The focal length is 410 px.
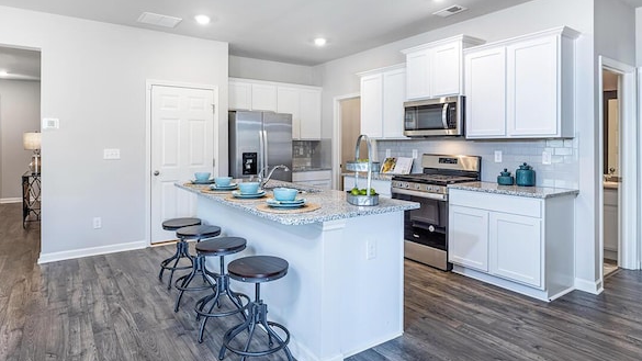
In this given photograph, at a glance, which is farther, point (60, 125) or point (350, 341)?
point (60, 125)

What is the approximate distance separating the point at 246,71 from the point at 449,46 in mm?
3303

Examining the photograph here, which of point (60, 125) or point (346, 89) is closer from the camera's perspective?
point (60, 125)

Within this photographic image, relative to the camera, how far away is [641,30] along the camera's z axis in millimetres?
4062

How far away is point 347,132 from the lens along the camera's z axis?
23.0ft

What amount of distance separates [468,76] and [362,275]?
2534mm

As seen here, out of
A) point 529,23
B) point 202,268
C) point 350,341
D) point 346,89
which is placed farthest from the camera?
point 346,89

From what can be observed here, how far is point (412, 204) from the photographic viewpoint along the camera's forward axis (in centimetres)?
257

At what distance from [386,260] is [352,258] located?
313mm

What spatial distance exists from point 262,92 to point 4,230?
14.0ft

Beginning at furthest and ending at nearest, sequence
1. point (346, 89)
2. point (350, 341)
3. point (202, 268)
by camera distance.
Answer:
1. point (346, 89)
2. point (202, 268)
3. point (350, 341)

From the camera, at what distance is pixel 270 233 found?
277 cm

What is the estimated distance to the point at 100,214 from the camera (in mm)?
4690

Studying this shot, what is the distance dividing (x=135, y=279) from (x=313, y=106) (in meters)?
3.98

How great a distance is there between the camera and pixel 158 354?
2.46 metres

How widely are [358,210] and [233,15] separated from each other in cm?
299

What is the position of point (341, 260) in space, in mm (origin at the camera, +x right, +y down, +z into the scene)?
(118, 456, 2335)

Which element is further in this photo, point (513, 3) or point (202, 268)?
point (513, 3)

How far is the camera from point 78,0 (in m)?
3.87

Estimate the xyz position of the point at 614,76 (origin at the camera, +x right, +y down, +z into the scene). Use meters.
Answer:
(3.44, -1.22, 4.84)

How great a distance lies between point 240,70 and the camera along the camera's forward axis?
20.6ft

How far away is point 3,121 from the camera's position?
829 cm

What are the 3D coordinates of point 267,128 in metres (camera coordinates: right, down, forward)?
(-0.75, -0.72, 5.71)
